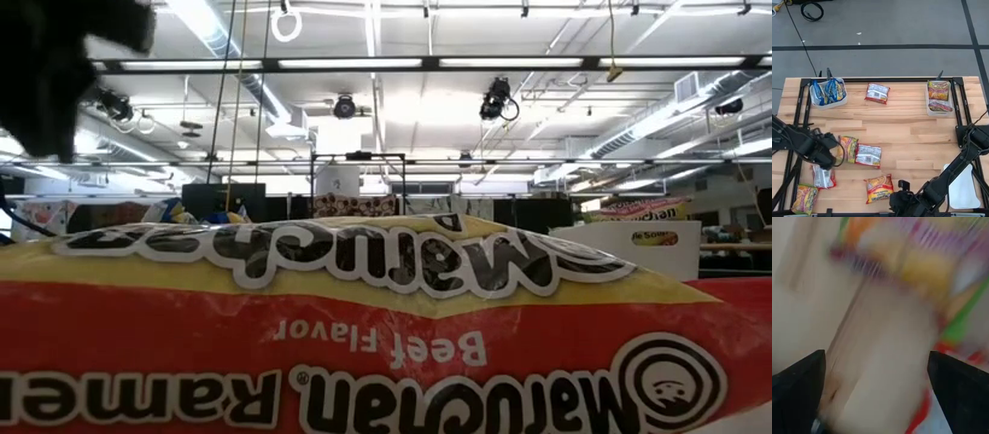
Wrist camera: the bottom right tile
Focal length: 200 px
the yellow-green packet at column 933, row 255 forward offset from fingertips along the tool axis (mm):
100
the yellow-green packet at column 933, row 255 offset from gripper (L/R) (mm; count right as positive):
57
